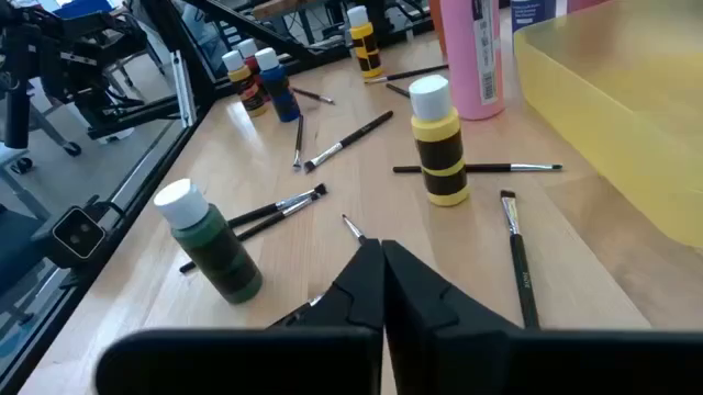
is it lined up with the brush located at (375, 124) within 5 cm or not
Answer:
yep
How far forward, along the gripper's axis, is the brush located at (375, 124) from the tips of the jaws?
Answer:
33.3 cm
